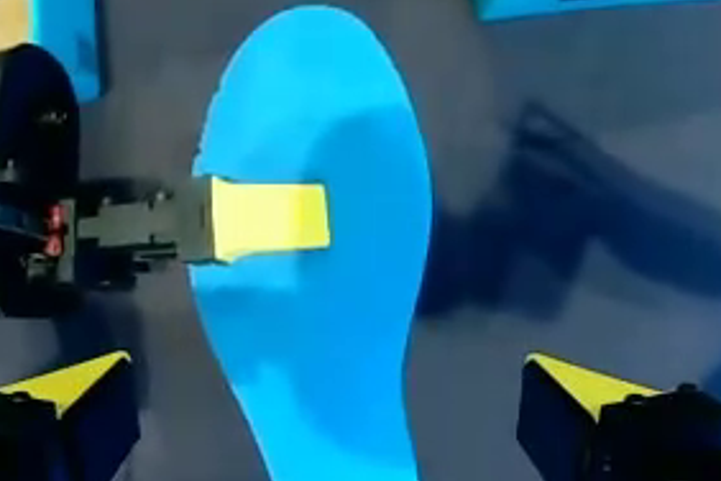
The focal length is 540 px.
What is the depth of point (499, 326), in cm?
52.2
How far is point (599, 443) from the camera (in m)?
0.075
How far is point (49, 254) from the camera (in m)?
0.168
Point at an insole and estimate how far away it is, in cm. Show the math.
Location: (313, 108)
Edges: (194, 290), (414, 298)
Size in pixels = √((414 − 194)² + (298 − 290)²) = 220 px
Actual size ≈ 7.8 cm
Distance = focal length × actual size ÷ size in pixels = 540 × 7.8 ÷ 220 = 19.1 cm
